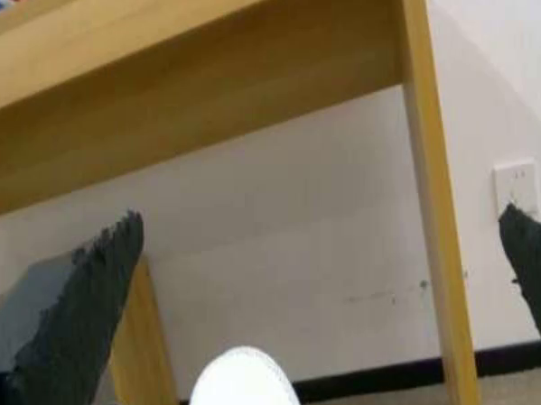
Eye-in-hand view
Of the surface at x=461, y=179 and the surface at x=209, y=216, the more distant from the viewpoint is the surface at x=209, y=216.
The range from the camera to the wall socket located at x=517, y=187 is 39.0 inches.
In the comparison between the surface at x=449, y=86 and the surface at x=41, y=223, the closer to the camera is the surface at x=449, y=86.
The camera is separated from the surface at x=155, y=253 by 49.2 inches.
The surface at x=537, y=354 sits 39.5 inches from the camera.
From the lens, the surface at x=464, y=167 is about 40.0 inches away.
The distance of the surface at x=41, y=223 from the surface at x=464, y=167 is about 46.9 inches.
